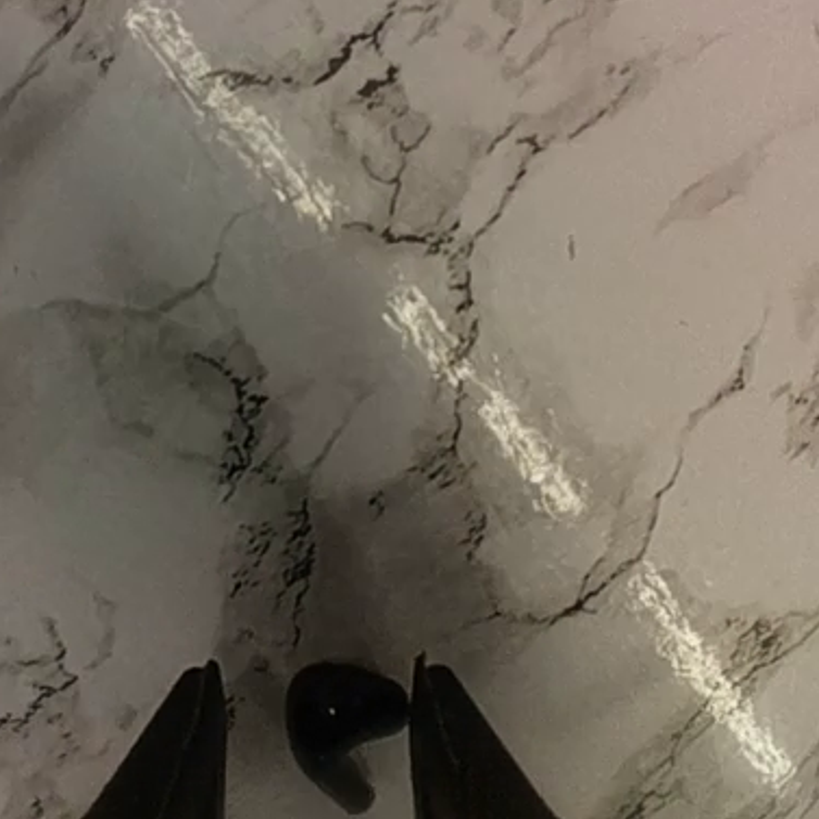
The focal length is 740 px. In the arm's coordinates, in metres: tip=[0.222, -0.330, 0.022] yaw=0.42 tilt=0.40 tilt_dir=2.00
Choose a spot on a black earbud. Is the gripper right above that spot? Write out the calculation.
Black earbud: at (344, 707)
Where the gripper would land: (318, 657)
Error right in the image ≈ 0.004 m
Error up in the image ≈ -0.009 m
Image right, in the arm's axes = (cos(yaw), sin(yaw)) = (cos(0.42), sin(0.42)) = (0.913, 0.408)
Image up, in the arm's axes = (-sin(yaw), cos(yaw)) = (-0.408, 0.913)
Move = error right * image right + error up * image up = 0.004 * (0.913, 0.408) + (-0.009) * (-0.408, 0.913) = (0.007, -0.007) m
Goal = tip + move = (0.222, -0.330) + (0.007, -0.007) = (0.229, -0.337) m
Length of the move = sqrt(0.007^2 + (-0.007)^2) = 0.010 m
Lined up (within 0.02 m)? 0.010 < 0.02, so yes
